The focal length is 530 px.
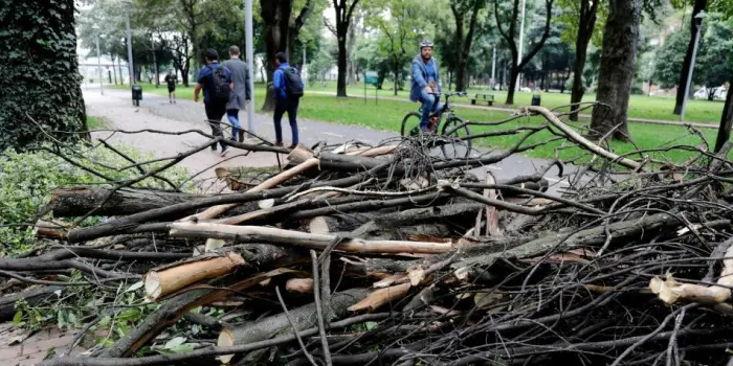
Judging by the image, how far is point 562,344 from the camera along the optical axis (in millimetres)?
2391

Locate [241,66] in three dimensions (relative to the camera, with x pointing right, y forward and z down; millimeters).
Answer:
(-2608, 10953, -2433)

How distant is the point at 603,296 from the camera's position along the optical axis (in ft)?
7.88

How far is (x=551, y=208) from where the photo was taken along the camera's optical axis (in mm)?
3100

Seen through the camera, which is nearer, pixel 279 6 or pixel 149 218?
pixel 149 218

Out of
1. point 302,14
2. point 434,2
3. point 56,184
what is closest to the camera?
point 56,184

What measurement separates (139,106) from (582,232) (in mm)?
26141

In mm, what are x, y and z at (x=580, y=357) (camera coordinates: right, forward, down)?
(944, 2316, 768)

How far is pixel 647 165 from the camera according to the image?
4406 mm

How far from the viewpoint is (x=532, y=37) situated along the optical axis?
63.6 m

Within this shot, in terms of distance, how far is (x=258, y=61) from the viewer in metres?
64.7

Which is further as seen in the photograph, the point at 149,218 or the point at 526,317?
the point at 149,218

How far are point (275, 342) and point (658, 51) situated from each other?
6527 cm

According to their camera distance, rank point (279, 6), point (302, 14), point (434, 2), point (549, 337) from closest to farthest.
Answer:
point (549, 337), point (279, 6), point (302, 14), point (434, 2)

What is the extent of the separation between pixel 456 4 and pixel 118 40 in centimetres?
4720

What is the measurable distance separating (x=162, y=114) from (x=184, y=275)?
66.9 ft

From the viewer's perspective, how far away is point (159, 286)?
224 cm

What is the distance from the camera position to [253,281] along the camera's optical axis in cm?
267

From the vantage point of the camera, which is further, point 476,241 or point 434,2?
point 434,2

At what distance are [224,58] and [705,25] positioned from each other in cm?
4321

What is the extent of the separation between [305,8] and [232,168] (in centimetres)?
2705

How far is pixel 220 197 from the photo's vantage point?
3203 millimetres

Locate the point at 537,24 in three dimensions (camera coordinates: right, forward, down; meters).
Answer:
(19.83, 60.88, -18.37)
